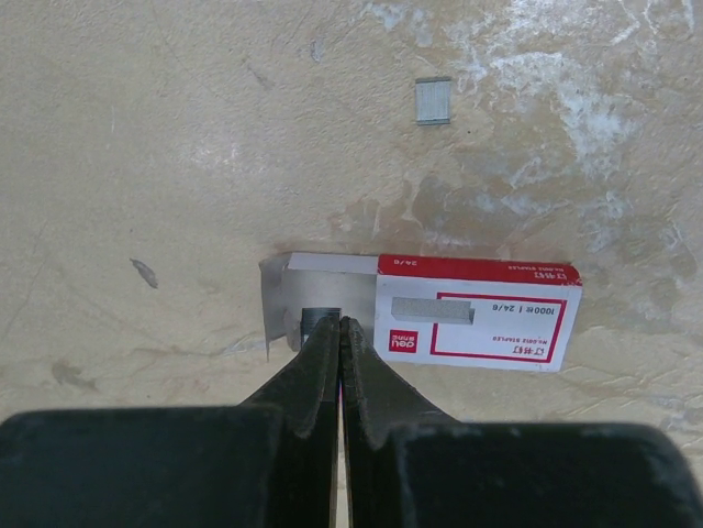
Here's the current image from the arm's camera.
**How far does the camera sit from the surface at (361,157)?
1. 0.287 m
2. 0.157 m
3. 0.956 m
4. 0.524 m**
2

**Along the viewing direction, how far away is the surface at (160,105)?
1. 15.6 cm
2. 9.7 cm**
1

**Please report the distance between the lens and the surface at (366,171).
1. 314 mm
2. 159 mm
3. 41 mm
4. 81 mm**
2

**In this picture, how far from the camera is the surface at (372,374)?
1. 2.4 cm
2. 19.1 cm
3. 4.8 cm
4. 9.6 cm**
4

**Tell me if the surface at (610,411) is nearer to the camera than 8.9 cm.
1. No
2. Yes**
1

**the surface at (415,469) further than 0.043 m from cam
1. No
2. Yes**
1

